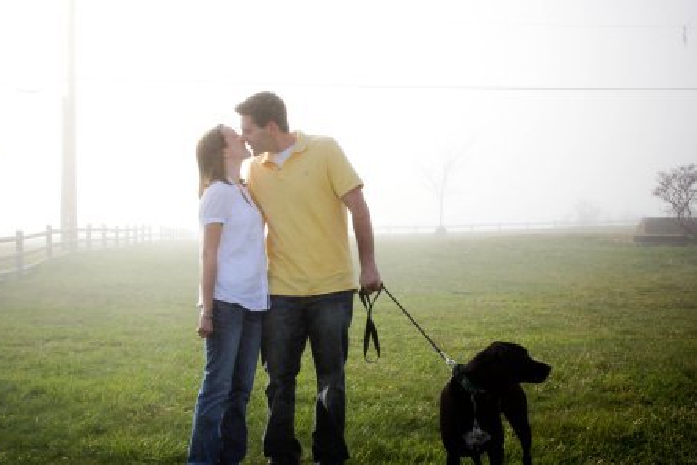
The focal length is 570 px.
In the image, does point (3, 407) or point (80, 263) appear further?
point (80, 263)

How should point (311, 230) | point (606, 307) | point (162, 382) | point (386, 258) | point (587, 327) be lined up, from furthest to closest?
1. point (386, 258)
2. point (606, 307)
3. point (587, 327)
4. point (162, 382)
5. point (311, 230)

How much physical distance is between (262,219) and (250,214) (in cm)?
16

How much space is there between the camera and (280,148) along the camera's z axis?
3.85 m

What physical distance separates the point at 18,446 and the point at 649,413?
5.27 m

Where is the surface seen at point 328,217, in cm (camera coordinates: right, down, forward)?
(-14, -10, 382)

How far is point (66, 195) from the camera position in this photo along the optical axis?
68.7 feet

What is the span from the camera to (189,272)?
1784 cm

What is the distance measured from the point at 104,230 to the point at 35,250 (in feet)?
25.2

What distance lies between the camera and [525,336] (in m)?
8.81

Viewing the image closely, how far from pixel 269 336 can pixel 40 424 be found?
2.55 m

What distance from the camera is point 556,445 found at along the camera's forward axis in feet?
14.8

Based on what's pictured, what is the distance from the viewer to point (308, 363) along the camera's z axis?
7.09m

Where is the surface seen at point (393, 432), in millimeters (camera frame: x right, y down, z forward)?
(365, 1667, 4828)

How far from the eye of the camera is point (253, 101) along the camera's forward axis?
3.77 m

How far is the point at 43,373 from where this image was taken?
6.46 meters

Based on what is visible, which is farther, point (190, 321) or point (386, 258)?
point (386, 258)

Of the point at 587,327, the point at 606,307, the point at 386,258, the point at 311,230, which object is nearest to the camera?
the point at 311,230

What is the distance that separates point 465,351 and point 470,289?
24.2ft

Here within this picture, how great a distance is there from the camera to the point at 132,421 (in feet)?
16.2

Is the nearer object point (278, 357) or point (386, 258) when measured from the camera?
point (278, 357)

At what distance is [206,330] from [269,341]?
0.46 meters

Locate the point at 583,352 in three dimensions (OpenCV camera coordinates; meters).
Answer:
(3.00, 1.54, 7.64)
